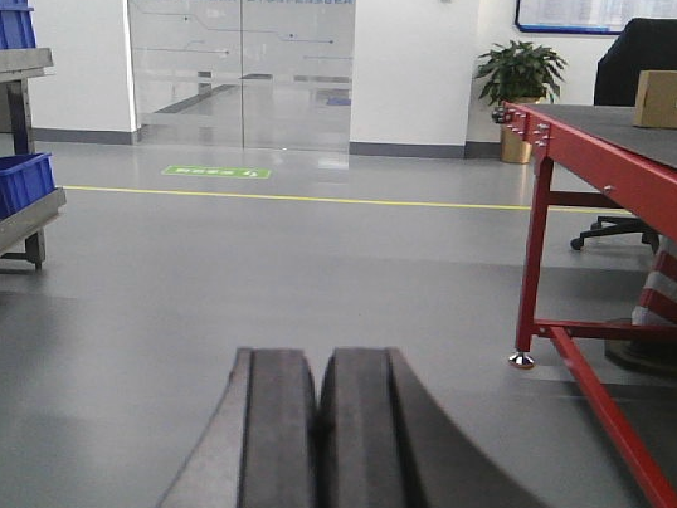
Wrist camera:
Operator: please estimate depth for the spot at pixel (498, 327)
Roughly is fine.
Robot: 7 ft
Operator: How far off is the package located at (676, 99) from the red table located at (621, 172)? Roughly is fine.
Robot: 2 ft
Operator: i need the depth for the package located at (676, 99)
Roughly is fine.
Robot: 6 ft
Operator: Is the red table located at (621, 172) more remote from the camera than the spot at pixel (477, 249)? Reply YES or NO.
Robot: NO
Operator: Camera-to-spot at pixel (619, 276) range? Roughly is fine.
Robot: 9 ft
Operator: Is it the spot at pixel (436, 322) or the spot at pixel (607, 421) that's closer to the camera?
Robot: The spot at pixel (607, 421)
